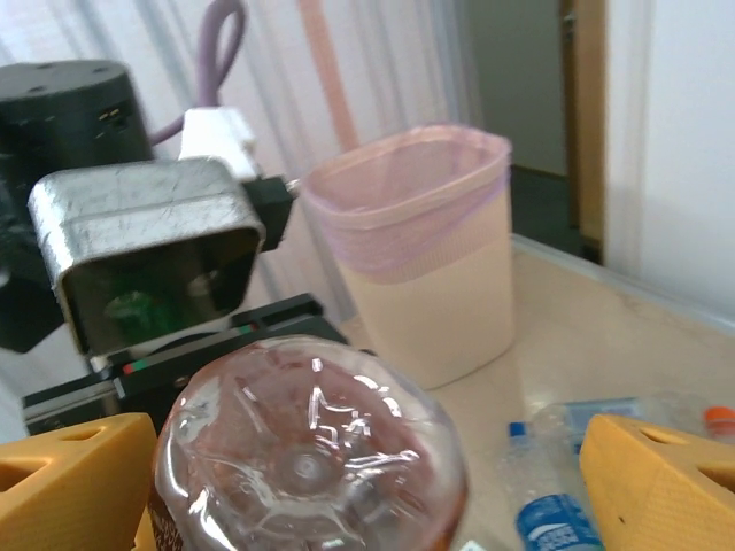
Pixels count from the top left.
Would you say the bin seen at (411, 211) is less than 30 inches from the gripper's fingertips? yes
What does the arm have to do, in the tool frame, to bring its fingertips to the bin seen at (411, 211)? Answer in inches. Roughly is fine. right by 2, then down by 3, then forward by 15
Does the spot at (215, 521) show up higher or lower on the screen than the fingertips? lower
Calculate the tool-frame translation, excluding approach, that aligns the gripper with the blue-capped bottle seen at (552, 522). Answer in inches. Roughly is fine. right by 6, then down by 12
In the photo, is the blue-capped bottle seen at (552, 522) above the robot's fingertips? no
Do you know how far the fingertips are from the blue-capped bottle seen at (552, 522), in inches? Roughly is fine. 16
